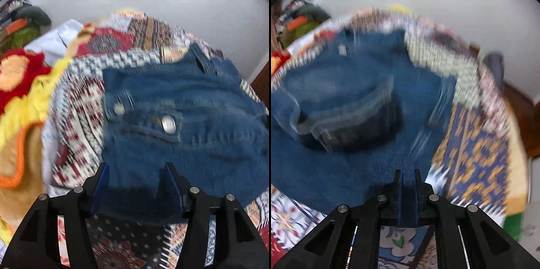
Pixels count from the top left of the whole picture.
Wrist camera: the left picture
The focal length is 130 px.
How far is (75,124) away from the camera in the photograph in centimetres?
19.5

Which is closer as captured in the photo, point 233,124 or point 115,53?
point 233,124

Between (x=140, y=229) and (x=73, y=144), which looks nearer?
(x=140, y=229)

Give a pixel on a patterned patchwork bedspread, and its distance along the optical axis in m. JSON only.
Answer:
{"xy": [78, 124], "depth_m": 0.201}

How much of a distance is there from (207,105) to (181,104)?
1.84 inches

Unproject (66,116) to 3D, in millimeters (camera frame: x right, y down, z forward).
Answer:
(-117, -31, 194)

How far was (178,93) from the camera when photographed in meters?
0.202

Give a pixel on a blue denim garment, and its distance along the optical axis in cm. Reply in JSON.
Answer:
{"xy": [188, 128], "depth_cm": 17.7}

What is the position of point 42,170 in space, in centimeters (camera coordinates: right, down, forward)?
(-13.6, 5.4, 14.6)

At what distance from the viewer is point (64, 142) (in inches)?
7.10

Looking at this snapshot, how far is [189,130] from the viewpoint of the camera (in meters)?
0.176

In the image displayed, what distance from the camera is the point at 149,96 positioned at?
0.665 ft

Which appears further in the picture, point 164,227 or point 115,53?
point 115,53

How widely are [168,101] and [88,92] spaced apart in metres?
0.152

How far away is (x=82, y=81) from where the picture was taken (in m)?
0.226

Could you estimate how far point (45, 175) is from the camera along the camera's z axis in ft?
0.487

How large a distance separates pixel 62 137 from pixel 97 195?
0.458 feet

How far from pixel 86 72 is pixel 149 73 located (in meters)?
0.134

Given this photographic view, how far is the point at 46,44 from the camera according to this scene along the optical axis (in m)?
0.387
